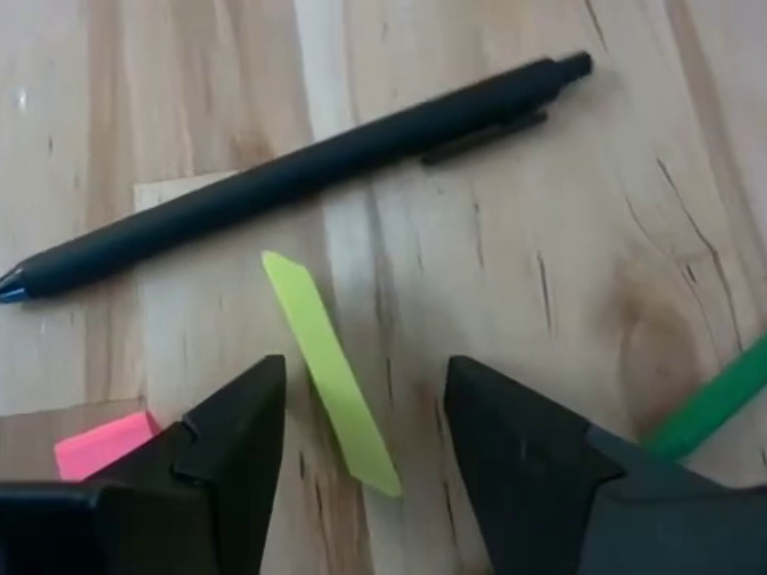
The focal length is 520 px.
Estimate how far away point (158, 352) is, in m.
0.115
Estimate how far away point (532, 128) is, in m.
0.116
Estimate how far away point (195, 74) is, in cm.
12.6
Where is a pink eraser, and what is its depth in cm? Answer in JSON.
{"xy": [91, 449], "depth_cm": 10.6}
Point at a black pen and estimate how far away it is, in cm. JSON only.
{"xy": [492, 109], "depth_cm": 11.1}
